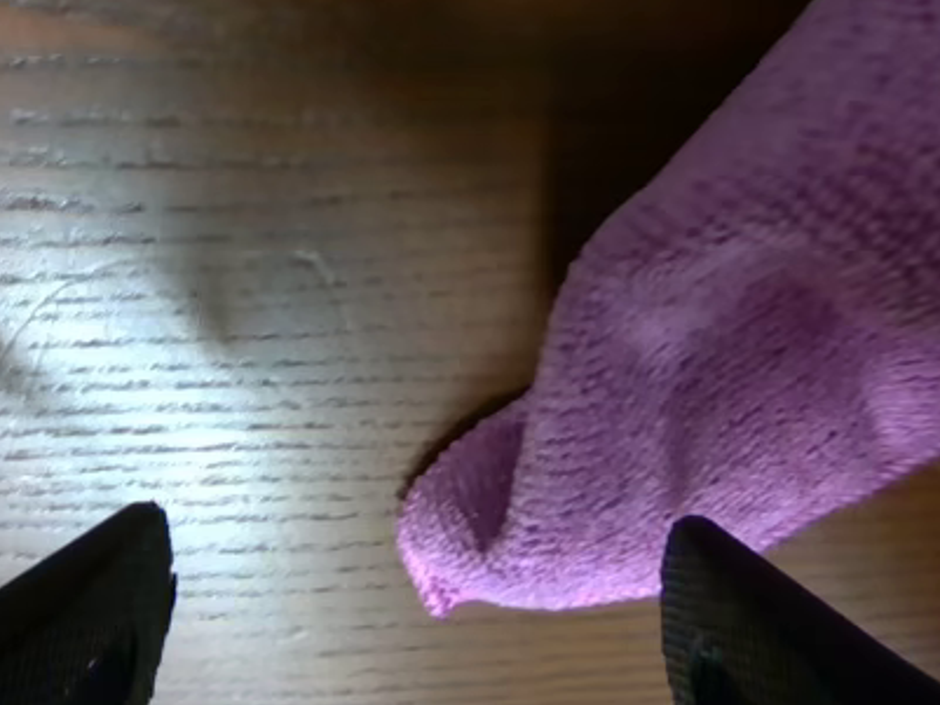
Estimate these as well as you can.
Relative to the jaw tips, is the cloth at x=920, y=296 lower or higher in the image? higher
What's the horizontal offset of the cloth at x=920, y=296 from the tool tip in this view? 4.3 centimetres right
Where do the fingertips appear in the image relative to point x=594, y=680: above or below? above
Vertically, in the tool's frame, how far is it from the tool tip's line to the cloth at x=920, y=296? 4.4 centimetres up
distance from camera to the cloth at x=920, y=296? roughly 6.4 centimetres
